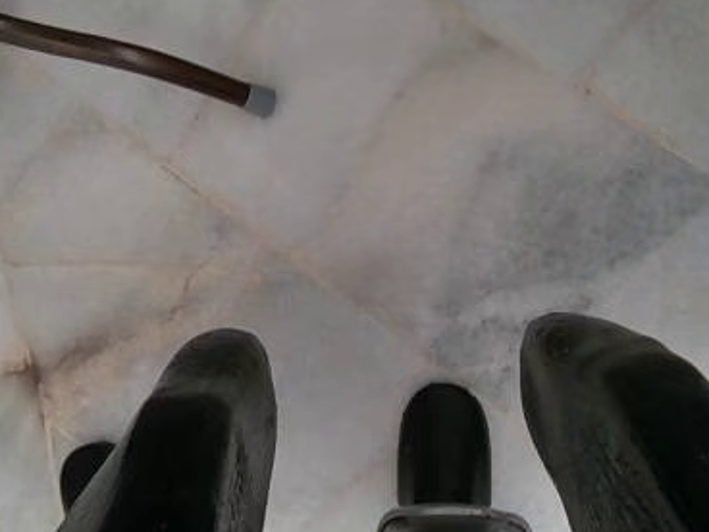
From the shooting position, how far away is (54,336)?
26.94 inches

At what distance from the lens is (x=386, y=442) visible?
2.107 feet

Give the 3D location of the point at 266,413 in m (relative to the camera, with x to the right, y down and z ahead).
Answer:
(-0.011, 0.018, 0.096)

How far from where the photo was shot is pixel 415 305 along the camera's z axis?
65.2 cm

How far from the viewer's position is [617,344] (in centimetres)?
8.5

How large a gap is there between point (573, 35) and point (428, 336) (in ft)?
0.92

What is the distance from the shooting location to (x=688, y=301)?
0.63 m

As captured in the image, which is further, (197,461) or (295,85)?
(295,85)

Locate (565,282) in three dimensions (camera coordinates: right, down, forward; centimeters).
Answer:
(17.1, 1.4, 64.2)

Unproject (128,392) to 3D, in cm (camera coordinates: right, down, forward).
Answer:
(-19.7, 11.0, 67.1)

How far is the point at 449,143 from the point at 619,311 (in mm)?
194

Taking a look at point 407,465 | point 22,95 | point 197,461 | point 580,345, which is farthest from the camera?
point 22,95

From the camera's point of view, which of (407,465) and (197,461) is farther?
(407,465)

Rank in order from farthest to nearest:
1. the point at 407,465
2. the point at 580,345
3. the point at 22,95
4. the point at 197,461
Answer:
the point at 22,95 > the point at 407,465 > the point at 580,345 > the point at 197,461

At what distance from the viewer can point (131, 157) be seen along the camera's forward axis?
694mm

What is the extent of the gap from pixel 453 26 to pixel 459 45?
18 mm

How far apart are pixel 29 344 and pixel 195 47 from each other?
0.30 metres

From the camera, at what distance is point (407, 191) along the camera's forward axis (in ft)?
2.17

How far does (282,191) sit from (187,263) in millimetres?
103

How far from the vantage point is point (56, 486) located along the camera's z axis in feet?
2.19

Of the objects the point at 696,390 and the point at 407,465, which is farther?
the point at 407,465

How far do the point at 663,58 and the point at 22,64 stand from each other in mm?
571

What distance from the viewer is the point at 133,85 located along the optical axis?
2.298ft
